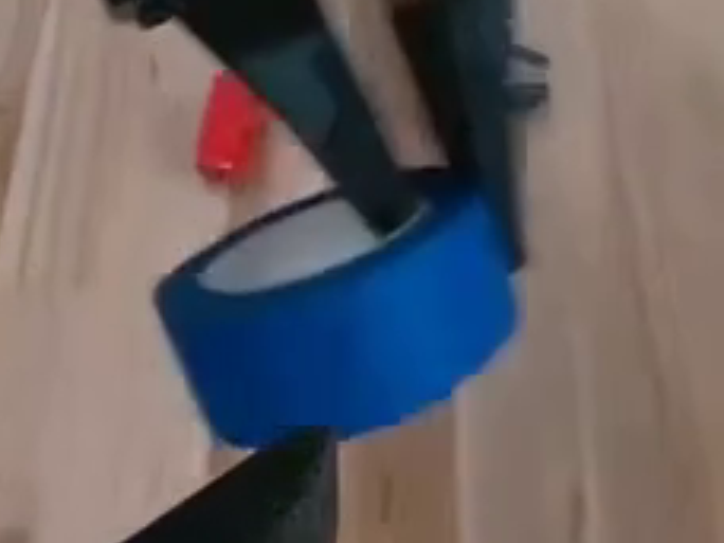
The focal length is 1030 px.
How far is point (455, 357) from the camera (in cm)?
16.6
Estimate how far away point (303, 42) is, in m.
0.164
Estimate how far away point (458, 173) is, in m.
0.186
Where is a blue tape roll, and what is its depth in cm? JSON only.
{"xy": [335, 322], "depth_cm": 15.8}
